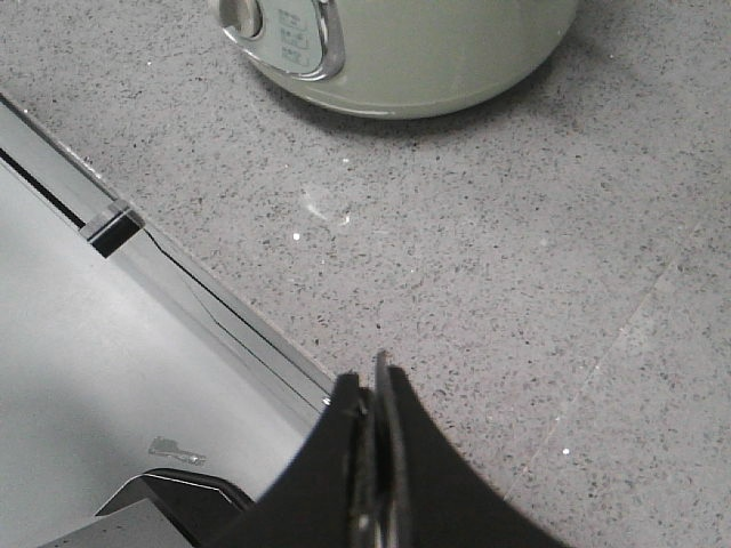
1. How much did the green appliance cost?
Can't tell from the photo.
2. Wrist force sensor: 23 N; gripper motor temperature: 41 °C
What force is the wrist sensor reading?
The wrist force sensor reads 23 N.
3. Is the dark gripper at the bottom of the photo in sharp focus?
No, the dark gripper at the bottom looks blurry.
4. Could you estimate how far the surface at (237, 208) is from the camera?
13.7 inches.
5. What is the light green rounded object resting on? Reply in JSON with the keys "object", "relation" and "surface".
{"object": "light green rounded object", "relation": "on", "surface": "grey speckled countertop"}
